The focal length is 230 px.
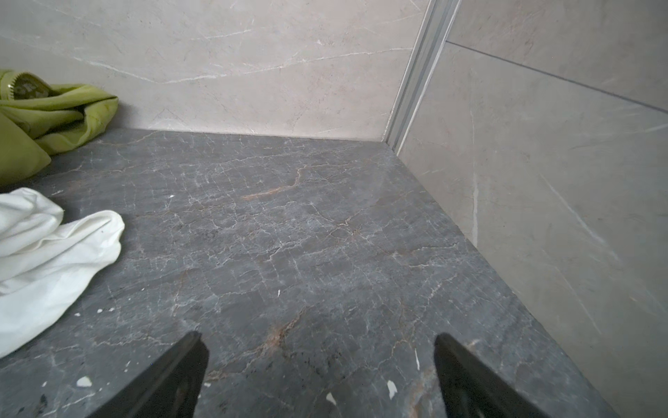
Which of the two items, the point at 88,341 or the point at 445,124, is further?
the point at 445,124

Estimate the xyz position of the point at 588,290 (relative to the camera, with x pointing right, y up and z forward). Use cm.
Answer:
(28.0, -8.0, 24.4)

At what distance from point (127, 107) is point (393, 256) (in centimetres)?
46.6

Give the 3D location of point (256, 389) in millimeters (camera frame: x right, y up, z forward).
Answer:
(-45, -119, 164)

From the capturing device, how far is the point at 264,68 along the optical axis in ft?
1.29

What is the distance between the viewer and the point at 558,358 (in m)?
0.22

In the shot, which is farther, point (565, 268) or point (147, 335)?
point (565, 268)

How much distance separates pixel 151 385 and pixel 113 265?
19.9cm

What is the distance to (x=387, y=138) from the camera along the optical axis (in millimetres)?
506

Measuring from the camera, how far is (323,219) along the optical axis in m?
0.30

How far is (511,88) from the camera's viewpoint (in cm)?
30.8

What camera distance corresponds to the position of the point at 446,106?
1.304 feet

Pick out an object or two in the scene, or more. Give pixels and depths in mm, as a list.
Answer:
- white garment (43,253): 192 mm
- olive-green garment (54,108): 298 mm

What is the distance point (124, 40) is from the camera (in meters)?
0.34

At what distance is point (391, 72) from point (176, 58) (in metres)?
0.36

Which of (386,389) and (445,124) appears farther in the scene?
(445,124)

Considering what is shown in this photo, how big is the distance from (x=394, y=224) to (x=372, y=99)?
264mm

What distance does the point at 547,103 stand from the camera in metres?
0.28
